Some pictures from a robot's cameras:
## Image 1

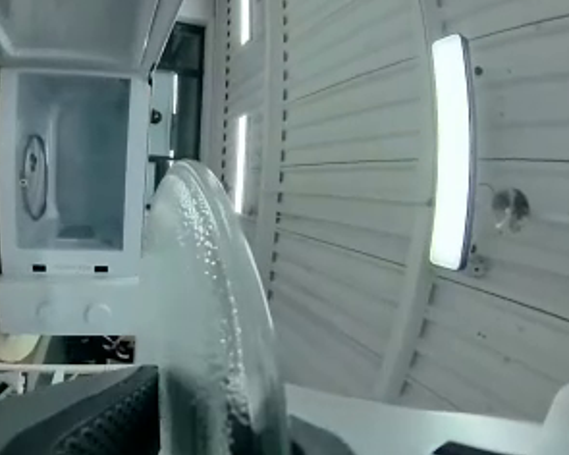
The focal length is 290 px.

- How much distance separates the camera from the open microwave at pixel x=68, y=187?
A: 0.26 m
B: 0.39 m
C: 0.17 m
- B: 0.39 m
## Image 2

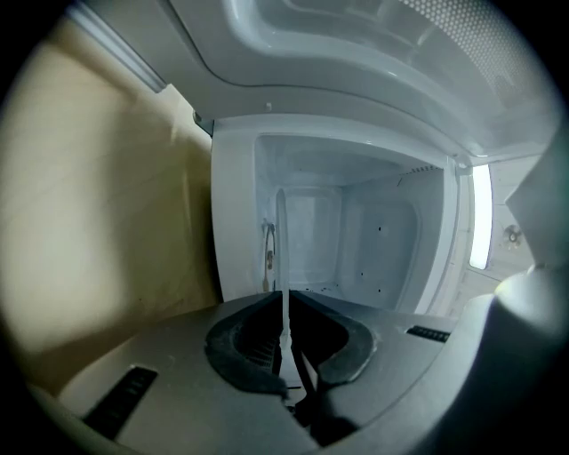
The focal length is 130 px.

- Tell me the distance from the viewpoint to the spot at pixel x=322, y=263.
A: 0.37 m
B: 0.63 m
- A: 0.37 m
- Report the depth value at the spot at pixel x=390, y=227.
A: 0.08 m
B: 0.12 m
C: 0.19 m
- C: 0.19 m
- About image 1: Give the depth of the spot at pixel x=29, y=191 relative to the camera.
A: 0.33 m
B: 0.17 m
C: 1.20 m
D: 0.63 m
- A: 0.33 m
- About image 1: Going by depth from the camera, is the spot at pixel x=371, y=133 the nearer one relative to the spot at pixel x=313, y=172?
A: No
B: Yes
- B: Yes
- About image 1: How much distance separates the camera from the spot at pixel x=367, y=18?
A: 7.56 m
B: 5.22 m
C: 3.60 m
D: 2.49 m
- D: 2.49 m
